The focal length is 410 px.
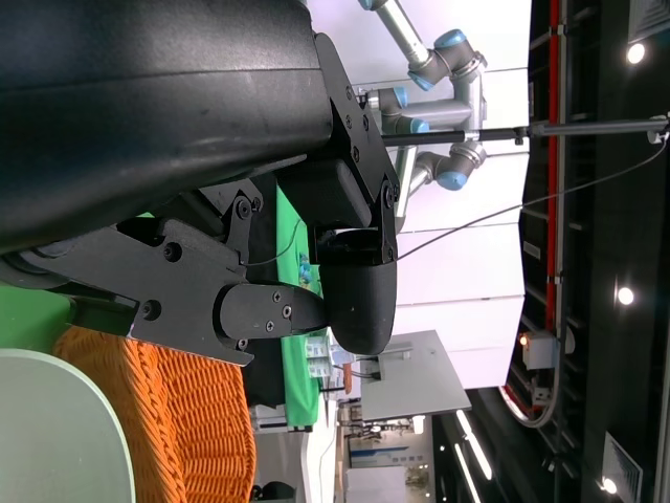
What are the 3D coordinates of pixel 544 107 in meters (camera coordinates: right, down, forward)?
(2.289, -1.634, 4.576)

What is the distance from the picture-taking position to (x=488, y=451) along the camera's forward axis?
18.066 feet

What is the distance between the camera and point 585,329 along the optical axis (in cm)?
438.7

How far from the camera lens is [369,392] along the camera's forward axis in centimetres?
146.6

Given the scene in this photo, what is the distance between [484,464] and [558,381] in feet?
5.43

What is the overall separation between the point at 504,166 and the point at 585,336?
10.809 feet

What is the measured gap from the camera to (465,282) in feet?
7.41

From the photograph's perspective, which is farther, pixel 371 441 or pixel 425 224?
pixel 371 441

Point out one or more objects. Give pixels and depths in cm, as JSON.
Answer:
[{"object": "basket", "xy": [178, 419], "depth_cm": 46.3}]

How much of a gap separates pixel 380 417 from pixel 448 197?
3.885 feet

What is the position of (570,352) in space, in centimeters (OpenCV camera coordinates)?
(263.1, 115.4, 468.0)

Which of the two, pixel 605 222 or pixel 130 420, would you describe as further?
pixel 605 222

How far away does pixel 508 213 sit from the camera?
2.11 m

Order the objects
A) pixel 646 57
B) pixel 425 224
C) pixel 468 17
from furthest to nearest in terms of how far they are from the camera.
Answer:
pixel 646 57 → pixel 425 224 → pixel 468 17

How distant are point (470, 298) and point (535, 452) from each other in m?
4.10

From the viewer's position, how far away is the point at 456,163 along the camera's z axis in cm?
170.4

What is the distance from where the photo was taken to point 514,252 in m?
2.19

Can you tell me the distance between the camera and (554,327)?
4771mm
